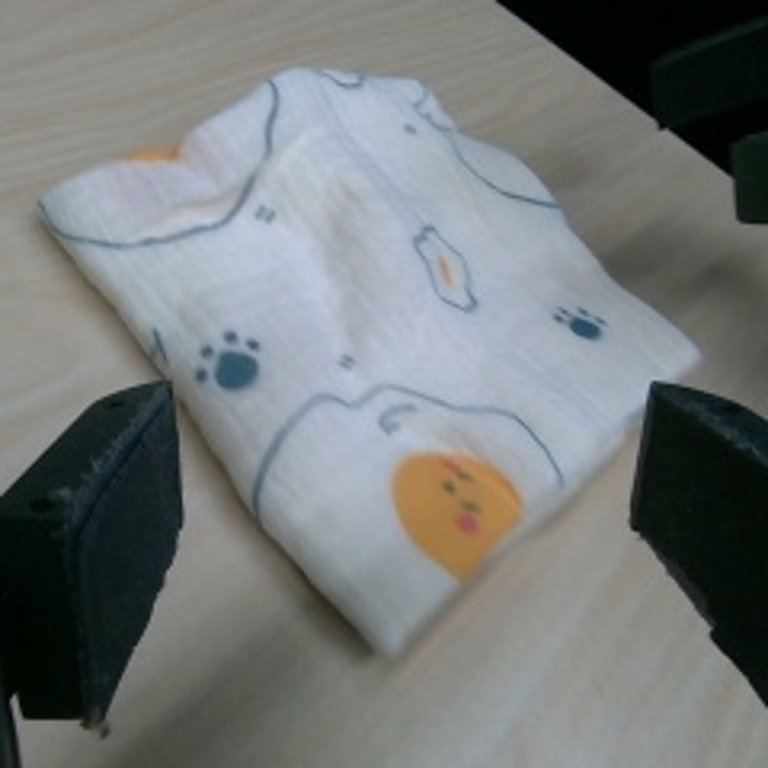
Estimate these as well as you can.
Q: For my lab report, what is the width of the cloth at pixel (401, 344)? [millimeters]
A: Roughly 139 mm.
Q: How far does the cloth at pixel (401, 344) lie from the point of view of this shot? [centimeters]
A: Around 18.1 cm.
